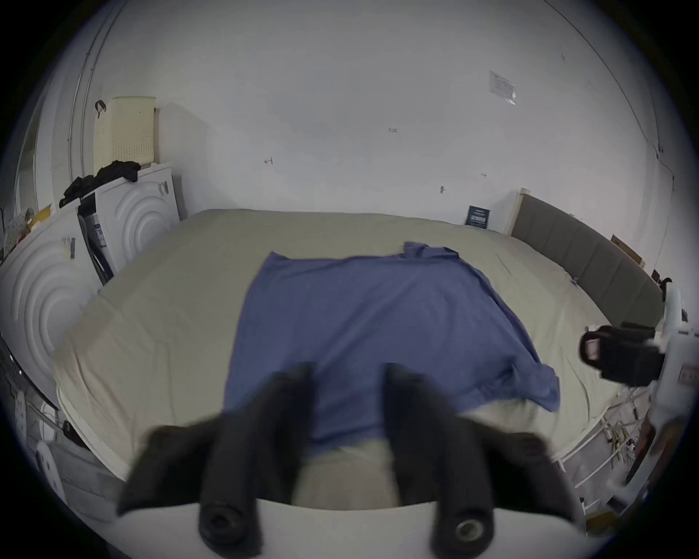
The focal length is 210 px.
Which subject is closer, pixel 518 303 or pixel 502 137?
pixel 518 303

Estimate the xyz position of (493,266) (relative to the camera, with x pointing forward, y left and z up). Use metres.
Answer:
(0.666, -0.549, 0.052)

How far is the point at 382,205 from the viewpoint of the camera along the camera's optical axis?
109.4 cm

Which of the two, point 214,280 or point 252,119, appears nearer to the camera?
point 214,280

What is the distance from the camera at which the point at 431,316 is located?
0.431 m

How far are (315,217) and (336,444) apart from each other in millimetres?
871

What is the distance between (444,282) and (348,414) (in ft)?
1.395

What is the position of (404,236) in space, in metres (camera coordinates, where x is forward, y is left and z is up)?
(0.804, -0.219, 0.177)

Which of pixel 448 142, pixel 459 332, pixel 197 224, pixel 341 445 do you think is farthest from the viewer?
pixel 448 142

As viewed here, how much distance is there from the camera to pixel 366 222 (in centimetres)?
90.7

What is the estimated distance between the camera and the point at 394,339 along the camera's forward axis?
374 mm

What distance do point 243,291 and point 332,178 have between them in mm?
814

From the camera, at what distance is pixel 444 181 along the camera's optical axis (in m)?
1.020

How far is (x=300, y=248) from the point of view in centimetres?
64.0

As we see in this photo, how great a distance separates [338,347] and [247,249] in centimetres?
45.9

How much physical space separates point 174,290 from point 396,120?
46.45 inches

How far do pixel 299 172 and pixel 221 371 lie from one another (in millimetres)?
1011

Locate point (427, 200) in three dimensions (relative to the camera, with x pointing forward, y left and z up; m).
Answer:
(1.084, -0.446, 0.462)

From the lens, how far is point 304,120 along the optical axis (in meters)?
0.832

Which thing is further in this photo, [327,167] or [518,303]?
[327,167]

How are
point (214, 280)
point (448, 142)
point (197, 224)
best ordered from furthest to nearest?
point (448, 142)
point (197, 224)
point (214, 280)

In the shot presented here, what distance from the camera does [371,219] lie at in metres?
0.954

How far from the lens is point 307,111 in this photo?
806 millimetres
